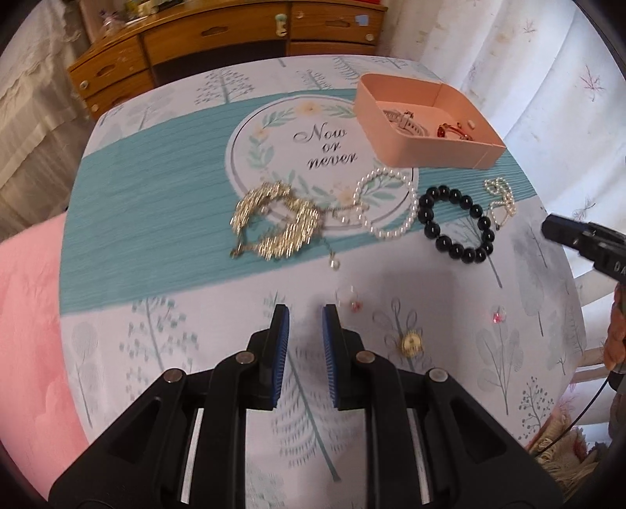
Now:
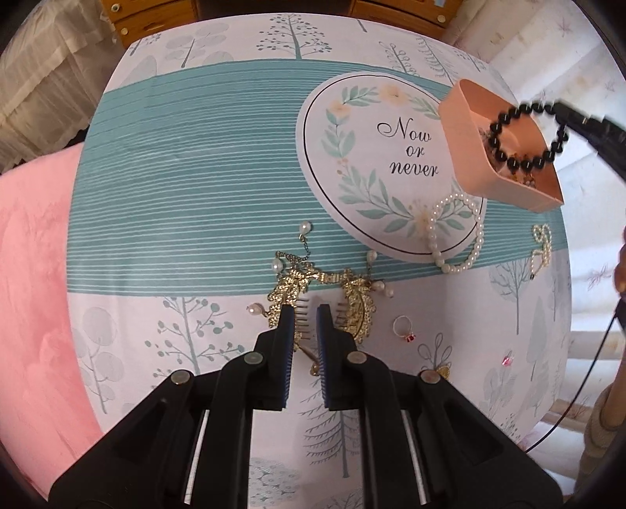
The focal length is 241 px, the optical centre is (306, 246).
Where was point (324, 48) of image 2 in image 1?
[248, 89]
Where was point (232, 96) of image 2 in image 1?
[178, 142]
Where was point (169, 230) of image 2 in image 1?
[135, 248]
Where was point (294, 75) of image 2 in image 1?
[224, 116]
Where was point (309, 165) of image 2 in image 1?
[236, 179]
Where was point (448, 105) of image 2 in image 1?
[357, 101]
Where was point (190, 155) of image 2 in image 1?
[149, 191]
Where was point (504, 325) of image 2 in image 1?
[478, 280]
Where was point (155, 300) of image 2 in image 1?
[126, 306]
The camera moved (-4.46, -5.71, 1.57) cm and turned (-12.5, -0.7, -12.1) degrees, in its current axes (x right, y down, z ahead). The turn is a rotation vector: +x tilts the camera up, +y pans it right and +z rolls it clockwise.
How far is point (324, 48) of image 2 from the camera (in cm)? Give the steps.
Same point in image 1: (248, 89)
Lens distortion: too large to triangulate
Depth by eye ≈ 20.6 cm
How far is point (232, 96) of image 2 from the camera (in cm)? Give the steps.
Same point in image 1: (178, 142)
Lens distortion: too large to triangulate
Depth by eye ≈ 18.2 cm
